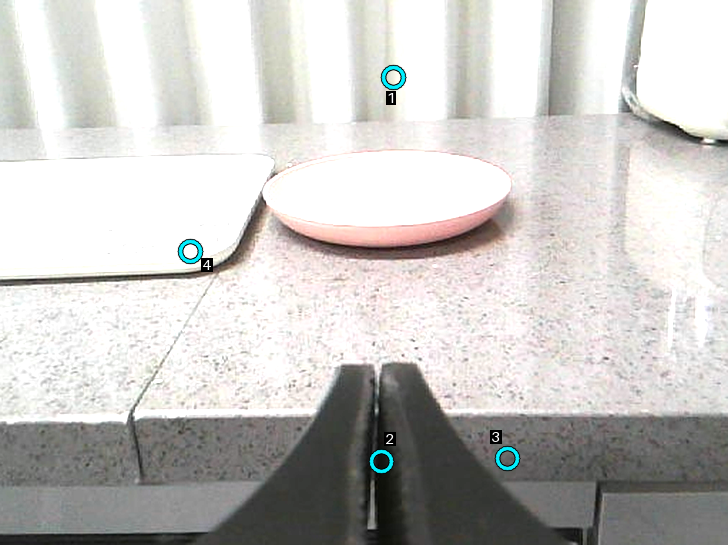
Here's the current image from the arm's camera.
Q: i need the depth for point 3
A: The camera is 337 millimetres from point 3.
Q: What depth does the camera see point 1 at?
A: Approximately 914 millimetres.
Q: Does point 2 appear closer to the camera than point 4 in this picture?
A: yes
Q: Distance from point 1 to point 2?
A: It's about 860 millimetres.
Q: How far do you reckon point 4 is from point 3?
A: Straight line: 276 millimetres.
